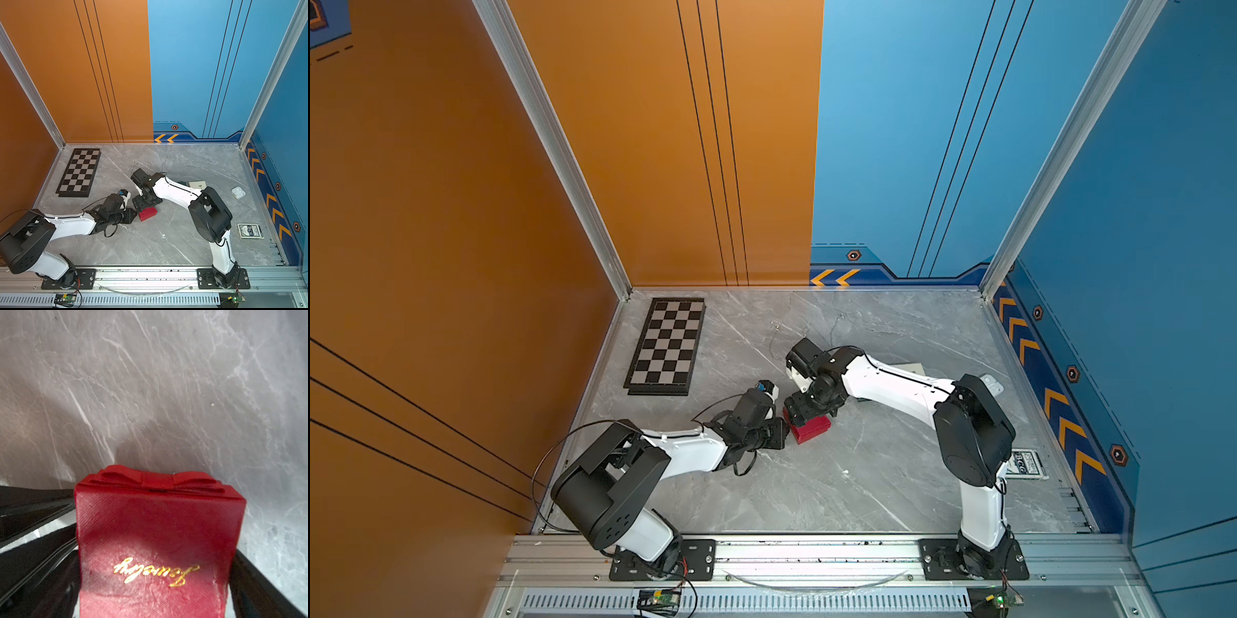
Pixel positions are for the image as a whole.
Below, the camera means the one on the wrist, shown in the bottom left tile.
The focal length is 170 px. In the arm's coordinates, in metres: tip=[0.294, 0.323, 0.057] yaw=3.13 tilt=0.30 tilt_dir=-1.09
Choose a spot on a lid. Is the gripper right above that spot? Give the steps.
Lid: at (159, 536)
Where the gripper would land: (156, 558)
Gap right in the image ≈ 0.003 m
Gap up in the image ≈ 0.016 m
Image right, in the arm's axes = (cos(yaw), sin(yaw)) = (cos(3.13), sin(3.13)) = (-1.000, 0.012)
Image up, in the arm's axes = (-sin(yaw), cos(yaw)) = (-0.012, -1.000)
Move = gap right × image right + gap up × image up = 0.003 × (-1.000, 0.012) + 0.016 × (-0.012, -1.000) = (-0.003, -0.016) m
Goal = tip + move = (0.294, 0.323) + (-0.003, -0.016) = (0.291, 0.307) m
Distance to move = √((-0.003)² + (-0.016)²) = 0.016 m
Lined up (within 0.02 m)? 0.016 < 0.02, so yes
